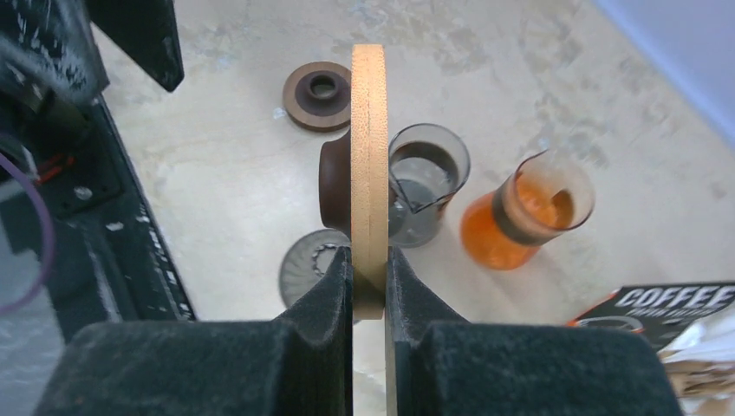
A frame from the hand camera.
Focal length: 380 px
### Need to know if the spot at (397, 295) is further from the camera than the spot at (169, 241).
No

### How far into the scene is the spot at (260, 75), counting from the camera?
48.7 centimetres

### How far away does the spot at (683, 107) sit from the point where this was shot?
53.3 centimetres

